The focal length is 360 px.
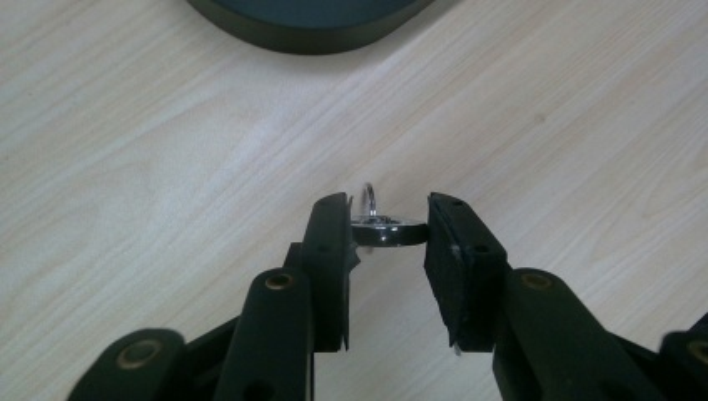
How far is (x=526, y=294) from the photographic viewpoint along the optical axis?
0.07m

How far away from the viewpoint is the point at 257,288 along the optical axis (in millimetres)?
70

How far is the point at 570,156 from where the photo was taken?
196mm

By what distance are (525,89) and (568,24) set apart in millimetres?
43

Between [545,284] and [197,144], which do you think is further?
[197,144]

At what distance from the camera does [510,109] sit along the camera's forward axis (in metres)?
0.19

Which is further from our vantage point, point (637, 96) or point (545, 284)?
point (637, 96)

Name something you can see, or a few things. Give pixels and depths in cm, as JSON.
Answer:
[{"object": "dark oval tray", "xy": [301, 25], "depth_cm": 14.4}, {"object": "wooden table", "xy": [151, 167], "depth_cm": 16.6}]

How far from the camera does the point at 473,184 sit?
188 millimetres

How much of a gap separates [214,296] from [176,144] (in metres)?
0.07

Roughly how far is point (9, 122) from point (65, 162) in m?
0.03

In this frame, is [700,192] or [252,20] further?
[700,192]

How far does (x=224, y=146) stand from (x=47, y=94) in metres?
0.08

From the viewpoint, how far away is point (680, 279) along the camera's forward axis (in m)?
0.21

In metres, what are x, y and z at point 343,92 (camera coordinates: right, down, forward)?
(-0.005, -0.053, 0.177)

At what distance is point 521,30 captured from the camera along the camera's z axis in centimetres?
18.9

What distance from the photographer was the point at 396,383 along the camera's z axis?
18.7 cm

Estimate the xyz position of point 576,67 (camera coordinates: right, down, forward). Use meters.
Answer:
(0.120, -0.072, 0.194)
